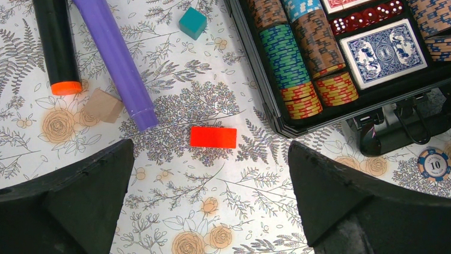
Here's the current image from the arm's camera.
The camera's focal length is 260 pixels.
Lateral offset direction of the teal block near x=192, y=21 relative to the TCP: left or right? Hmm, left.
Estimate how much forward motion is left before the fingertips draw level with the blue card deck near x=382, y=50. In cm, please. Approx. 17.6cm.
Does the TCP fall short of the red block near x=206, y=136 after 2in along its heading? Yes
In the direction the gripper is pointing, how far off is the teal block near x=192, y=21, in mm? 203mm along the approach axis.
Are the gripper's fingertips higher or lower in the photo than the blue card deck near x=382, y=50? The gripper's fingertips are lower in the photo.
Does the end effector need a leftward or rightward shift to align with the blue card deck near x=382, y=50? Right, no doubt.
